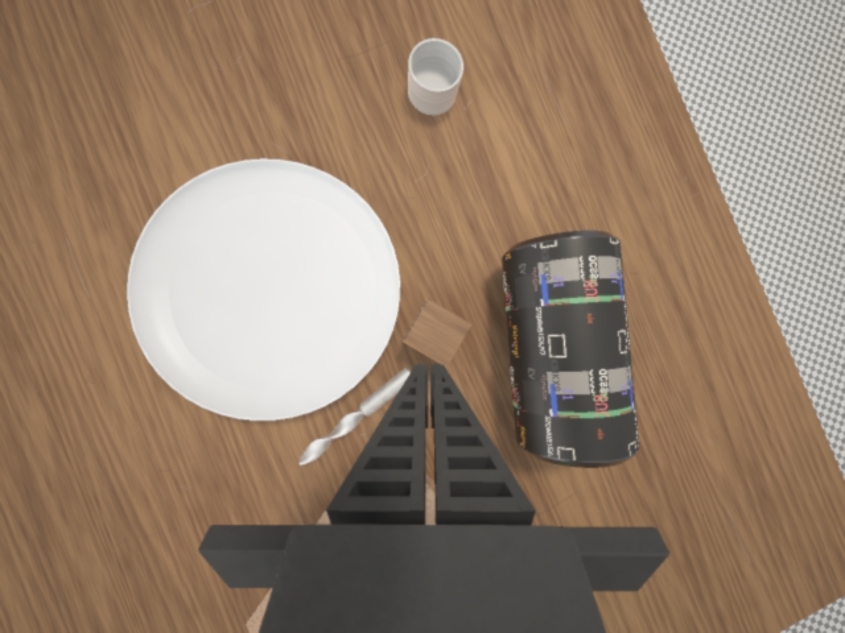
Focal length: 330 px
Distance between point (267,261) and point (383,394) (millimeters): 115
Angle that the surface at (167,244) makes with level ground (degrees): 25
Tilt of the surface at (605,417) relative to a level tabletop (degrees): 0
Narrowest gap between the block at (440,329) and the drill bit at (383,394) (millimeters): 13
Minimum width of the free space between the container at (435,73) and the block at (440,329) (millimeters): 133
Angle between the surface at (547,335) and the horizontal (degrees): 43
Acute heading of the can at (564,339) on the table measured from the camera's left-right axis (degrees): 86
